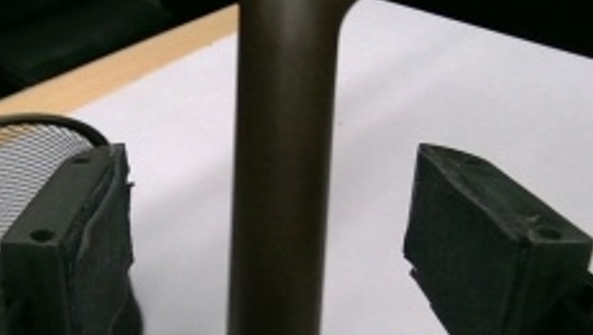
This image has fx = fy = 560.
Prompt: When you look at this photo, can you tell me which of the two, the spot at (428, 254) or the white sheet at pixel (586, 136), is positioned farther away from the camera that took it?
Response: The white sheet at pixel (586, 136) sits farther back.

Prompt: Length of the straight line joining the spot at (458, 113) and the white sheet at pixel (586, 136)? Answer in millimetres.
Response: 83 millimetres or so.

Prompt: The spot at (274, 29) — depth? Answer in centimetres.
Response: The camera is 9.6 centimetres from the spot at (274, 29).

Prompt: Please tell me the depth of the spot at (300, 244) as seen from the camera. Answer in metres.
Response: It's about 0.099 metres away.

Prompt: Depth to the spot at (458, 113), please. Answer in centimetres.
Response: It's about 41.4 centimetres away.

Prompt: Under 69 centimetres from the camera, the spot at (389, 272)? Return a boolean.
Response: True

